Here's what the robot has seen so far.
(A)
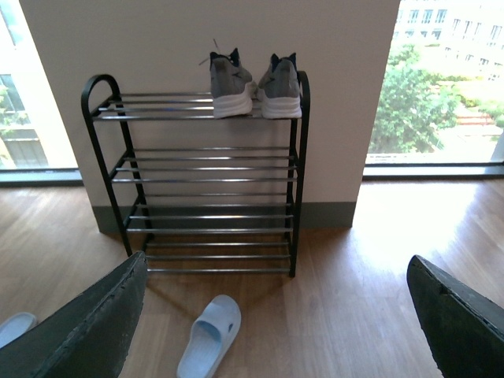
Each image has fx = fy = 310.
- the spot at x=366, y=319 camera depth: 87 centimeters.
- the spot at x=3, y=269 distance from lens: 100 centimeters.
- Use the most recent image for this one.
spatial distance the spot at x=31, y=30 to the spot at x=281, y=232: 88 centimeters.
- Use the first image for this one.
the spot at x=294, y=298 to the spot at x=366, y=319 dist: 21 centimeters.
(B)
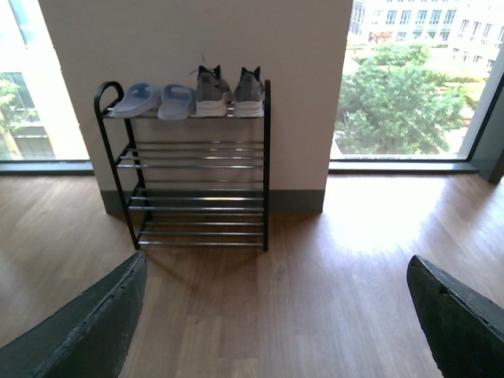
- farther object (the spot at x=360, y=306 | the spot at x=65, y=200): The spot at x=65, y=200.
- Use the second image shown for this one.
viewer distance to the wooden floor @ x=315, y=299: 95 centimeters.
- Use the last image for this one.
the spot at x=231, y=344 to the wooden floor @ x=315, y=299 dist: 28 centimeters.
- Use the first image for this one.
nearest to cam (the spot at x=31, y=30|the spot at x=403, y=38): The spot at x=31, y=30.
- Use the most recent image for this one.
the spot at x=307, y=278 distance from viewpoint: 101 centimeters.
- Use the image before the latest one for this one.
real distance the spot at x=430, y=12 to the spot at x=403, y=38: 11 centimeters.
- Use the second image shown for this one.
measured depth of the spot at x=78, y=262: 111 centimeters.
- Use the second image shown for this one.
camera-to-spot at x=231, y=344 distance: 83 centimeters.
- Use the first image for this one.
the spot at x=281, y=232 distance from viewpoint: 106 centimeters.
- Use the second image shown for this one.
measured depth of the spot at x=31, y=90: 135 centimeters.
